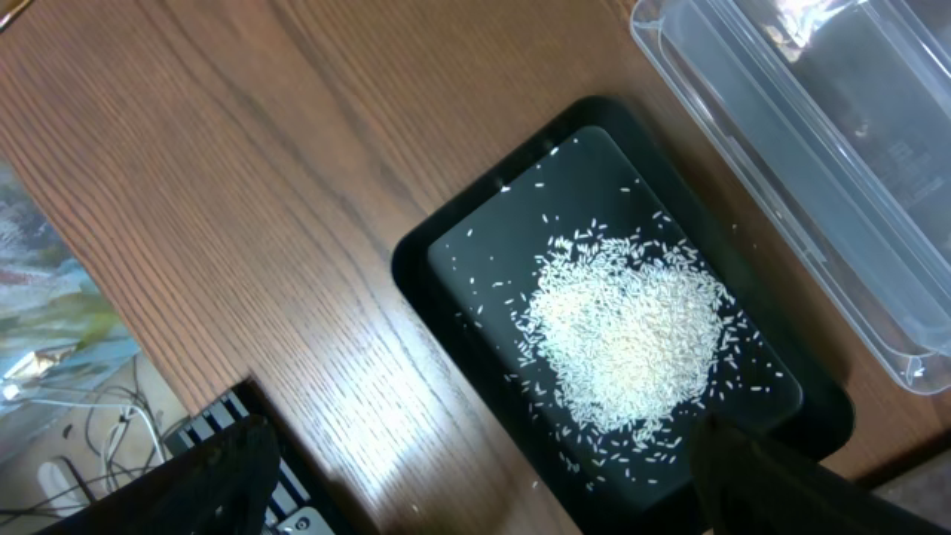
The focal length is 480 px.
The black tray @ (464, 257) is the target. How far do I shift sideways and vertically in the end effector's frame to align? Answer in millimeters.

left: 11 mm, then down: 78 mm

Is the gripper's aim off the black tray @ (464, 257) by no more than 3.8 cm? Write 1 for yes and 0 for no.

0

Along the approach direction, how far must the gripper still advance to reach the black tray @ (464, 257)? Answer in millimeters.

253 mm

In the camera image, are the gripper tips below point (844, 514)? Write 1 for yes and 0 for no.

0

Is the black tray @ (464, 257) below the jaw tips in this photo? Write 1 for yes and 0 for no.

0

